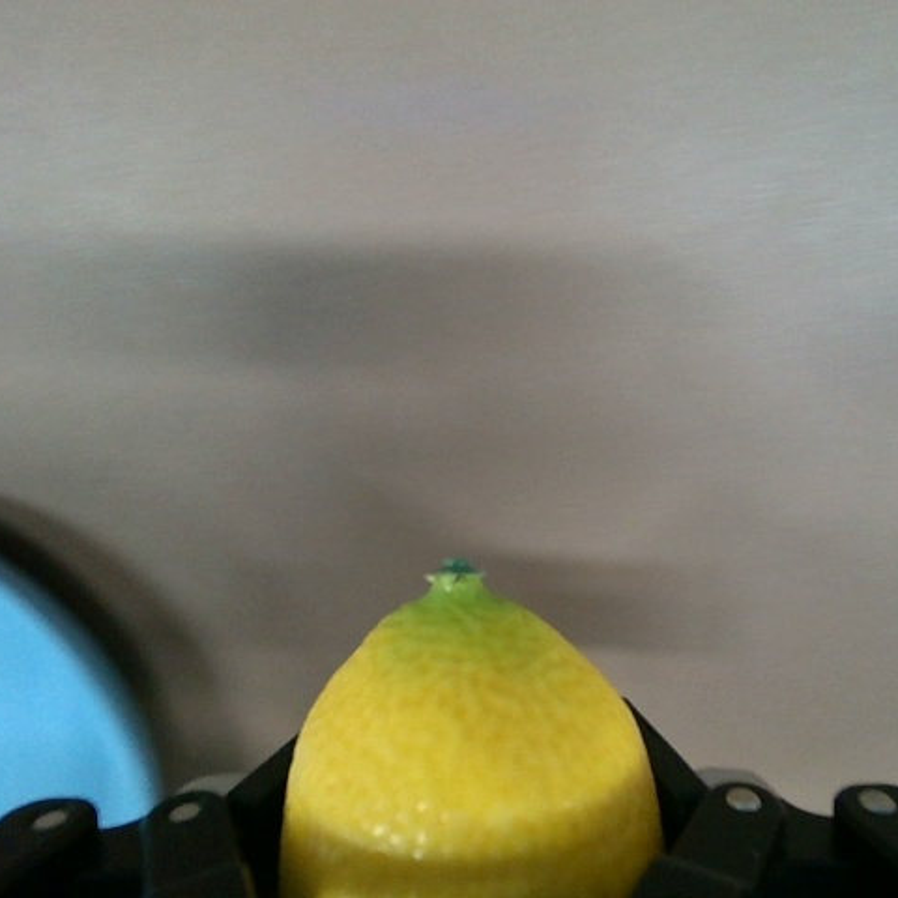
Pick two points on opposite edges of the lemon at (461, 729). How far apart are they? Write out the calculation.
Physical size ≈ 5.4 cm
Edges: (302, 729), (637, 729)
Size in the image = 637 - 302 = 335 px
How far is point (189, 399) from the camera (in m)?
0.214
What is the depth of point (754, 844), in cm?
9.5
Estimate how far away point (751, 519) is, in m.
0.212
